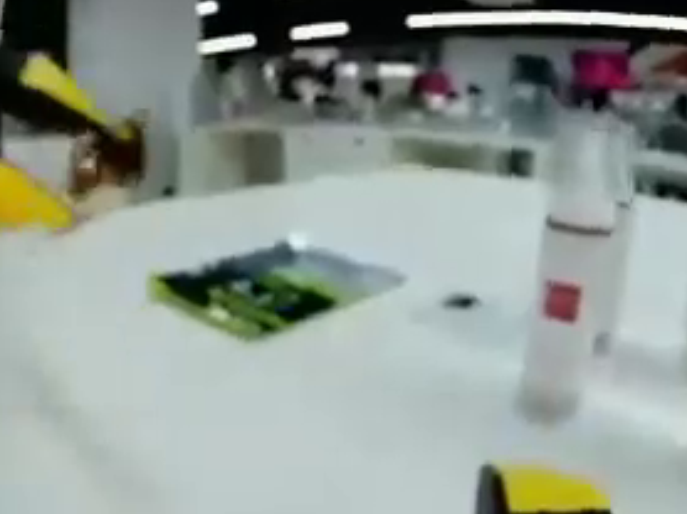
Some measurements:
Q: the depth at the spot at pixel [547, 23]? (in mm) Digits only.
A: 4721
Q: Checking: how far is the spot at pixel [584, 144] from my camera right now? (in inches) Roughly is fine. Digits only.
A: 7
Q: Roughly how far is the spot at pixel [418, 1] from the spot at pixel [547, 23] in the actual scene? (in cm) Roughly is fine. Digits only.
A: 137
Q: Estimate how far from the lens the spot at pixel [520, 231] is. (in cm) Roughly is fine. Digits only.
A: 58
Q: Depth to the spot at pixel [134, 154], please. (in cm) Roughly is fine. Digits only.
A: 24
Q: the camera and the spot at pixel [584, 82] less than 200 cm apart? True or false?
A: False.
